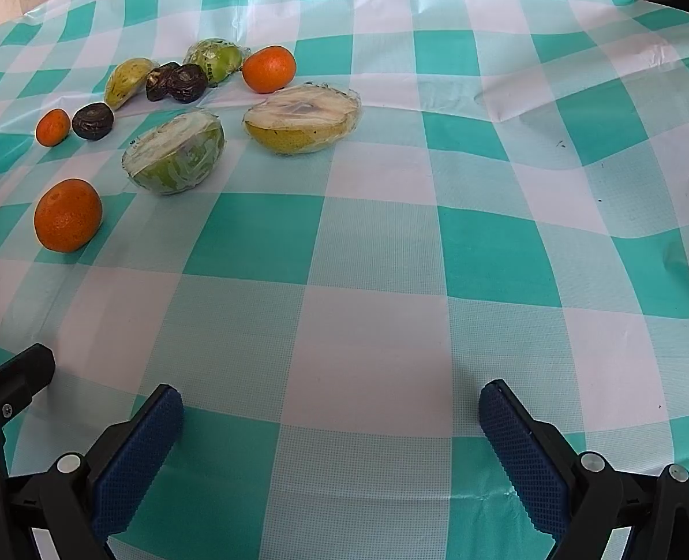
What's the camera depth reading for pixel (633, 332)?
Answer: About 13.2 centimetres from the camera.
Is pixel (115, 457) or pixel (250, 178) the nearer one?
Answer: Pixel (115, 457), I think.
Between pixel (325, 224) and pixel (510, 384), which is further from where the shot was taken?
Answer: That would be pixel (325, 224).
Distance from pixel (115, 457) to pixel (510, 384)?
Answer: About 13.0 centimetres, straight-line.
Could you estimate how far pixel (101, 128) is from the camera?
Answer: 23.3 centimetres, roughly.
